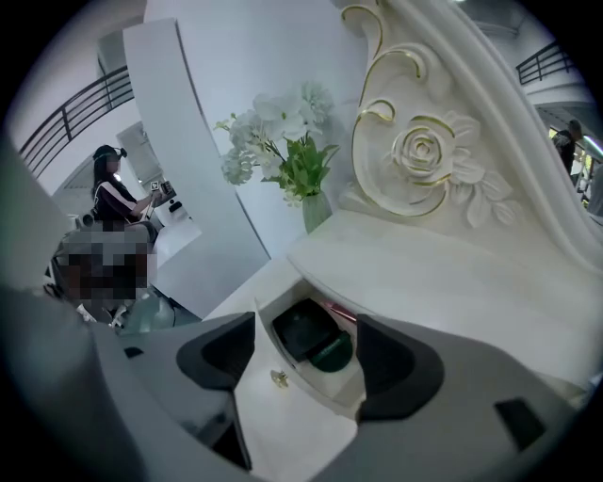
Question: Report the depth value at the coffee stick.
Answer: This image doesn't seem to have a coffee stick in it.

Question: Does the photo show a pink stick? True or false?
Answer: true

